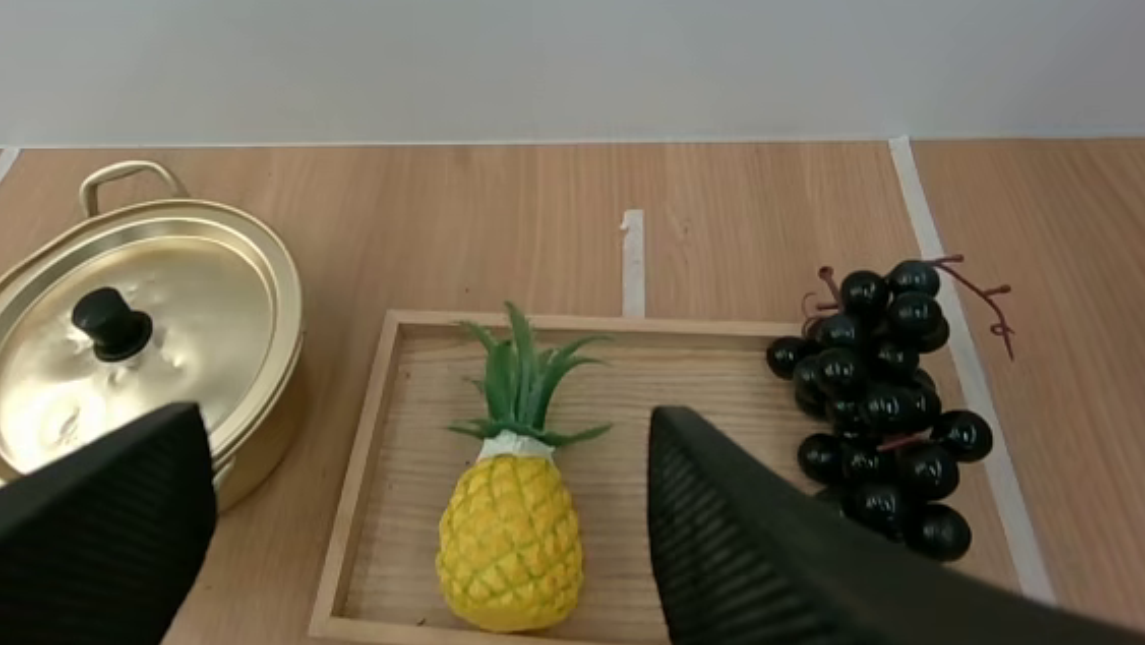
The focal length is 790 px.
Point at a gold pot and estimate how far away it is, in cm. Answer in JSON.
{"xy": [161, 300], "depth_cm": 37.6}
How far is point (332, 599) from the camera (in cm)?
32.7
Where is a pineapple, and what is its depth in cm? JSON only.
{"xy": [509, 562], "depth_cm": 29.1}
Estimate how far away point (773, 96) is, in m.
0.474
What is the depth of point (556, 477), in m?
0.320
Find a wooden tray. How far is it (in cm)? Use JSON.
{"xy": [379, 599], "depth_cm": 34.1}
